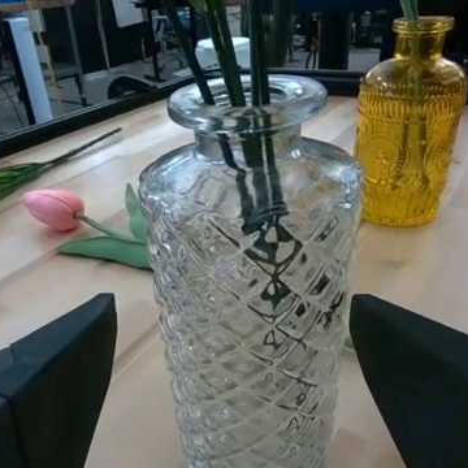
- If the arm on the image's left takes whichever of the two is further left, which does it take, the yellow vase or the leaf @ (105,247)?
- the leaf
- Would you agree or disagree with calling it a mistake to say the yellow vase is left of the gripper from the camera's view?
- agree
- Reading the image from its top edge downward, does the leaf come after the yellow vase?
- yes
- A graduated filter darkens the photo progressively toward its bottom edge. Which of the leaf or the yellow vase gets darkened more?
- the leaf
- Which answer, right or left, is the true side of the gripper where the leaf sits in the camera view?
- left
